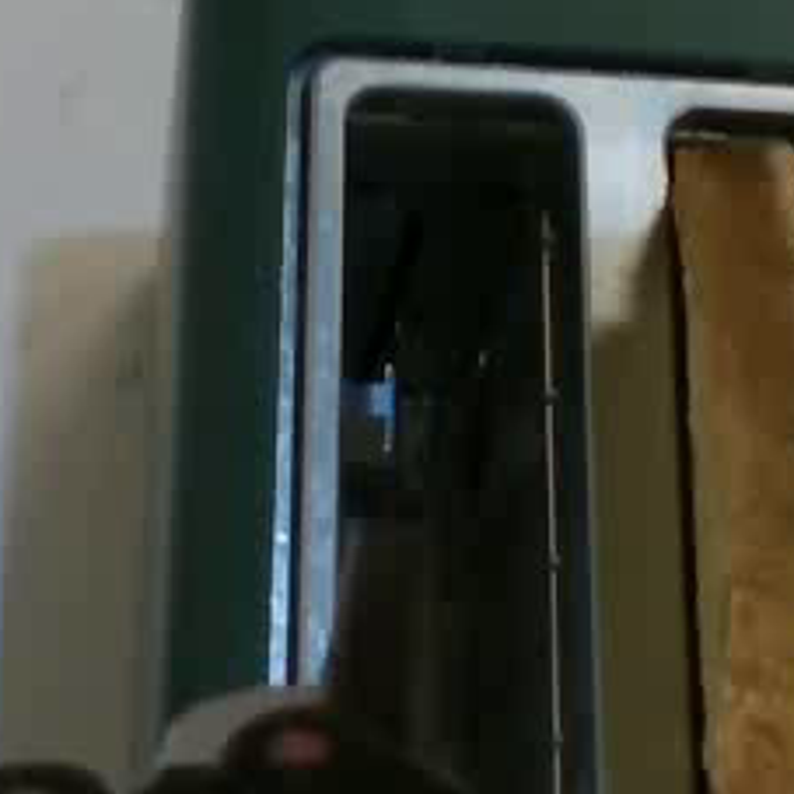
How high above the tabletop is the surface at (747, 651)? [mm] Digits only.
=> 204
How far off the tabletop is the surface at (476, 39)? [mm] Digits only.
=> 158
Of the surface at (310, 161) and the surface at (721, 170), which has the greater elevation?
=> surface at (721, 170)
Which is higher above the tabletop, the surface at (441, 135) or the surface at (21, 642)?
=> surface at (441, 135)
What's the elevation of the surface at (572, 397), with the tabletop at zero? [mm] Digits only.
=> 152
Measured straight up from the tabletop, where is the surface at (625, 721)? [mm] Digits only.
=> 155
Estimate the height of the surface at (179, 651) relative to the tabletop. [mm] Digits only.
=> 151
